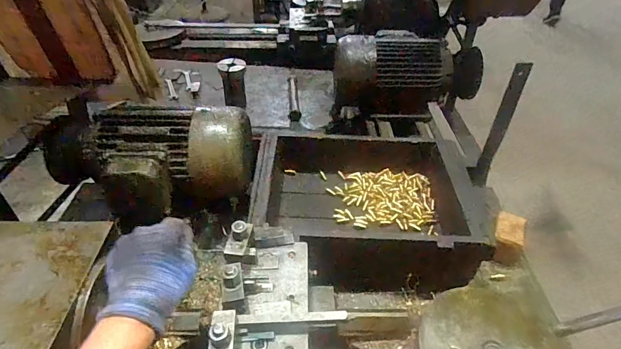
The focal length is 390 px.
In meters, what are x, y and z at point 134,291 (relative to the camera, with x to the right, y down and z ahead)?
(-0.153, 0.102, 0.340)

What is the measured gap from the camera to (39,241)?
0.425 metres

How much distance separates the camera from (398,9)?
1190mm

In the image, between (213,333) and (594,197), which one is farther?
(594,197)

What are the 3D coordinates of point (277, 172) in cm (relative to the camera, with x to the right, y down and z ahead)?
(-7.7, -0.5, 90.8)

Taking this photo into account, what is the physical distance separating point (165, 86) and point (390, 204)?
691 millimetres

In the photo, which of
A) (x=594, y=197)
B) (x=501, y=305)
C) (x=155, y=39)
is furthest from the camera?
(x=594, y=197)

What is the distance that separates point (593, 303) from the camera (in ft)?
5.342

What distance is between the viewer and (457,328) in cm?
52.4

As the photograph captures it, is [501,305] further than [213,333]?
Yes

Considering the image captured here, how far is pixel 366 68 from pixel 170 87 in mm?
534

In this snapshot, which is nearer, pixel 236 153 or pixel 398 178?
pixel 236 153

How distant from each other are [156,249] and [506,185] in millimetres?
2151

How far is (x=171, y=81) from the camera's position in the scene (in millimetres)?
1096

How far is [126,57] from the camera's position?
29.85 inches

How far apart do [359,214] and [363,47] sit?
15.37 inches

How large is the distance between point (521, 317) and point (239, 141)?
0.510 meters

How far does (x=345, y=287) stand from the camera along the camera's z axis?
0.753 meters

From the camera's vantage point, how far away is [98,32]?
726 millimetres

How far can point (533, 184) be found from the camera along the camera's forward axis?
206.6 cm

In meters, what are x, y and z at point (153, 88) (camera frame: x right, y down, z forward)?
(-0.328, -0.180, 0.816)

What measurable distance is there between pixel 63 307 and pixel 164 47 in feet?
3.533

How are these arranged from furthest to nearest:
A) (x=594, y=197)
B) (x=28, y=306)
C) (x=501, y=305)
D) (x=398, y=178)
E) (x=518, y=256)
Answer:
(x=594, y=197)
(x=398, y=178)
(x=518, y=256)
(x=501, y=305)
(x=28, y=306)
